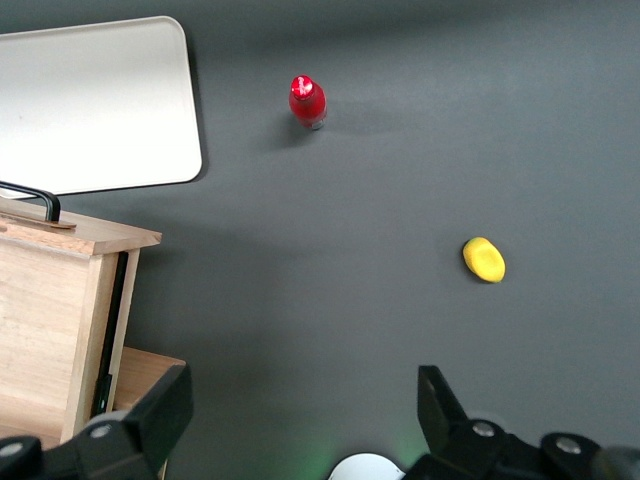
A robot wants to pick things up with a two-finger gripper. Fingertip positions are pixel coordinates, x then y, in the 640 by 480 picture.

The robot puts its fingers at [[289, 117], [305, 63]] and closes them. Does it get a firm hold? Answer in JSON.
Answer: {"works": true}

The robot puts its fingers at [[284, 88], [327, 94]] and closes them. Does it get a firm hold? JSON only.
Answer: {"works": true}

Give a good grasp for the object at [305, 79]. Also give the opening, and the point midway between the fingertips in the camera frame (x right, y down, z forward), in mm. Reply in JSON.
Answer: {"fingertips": [[285, 98], [327, 89]], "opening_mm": 56, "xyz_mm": [-24, -189, 496]}

